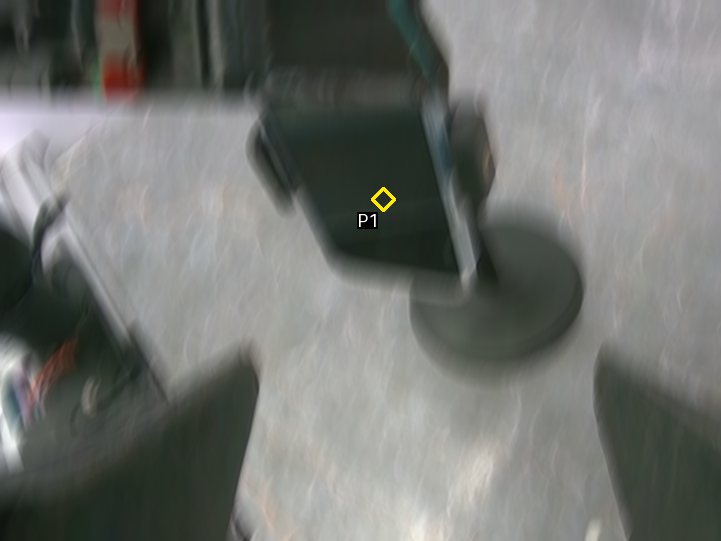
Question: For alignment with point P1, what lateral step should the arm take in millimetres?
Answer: 18 mm to the left, roughly.

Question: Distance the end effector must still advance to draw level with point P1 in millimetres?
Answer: Estimated 105 mm.

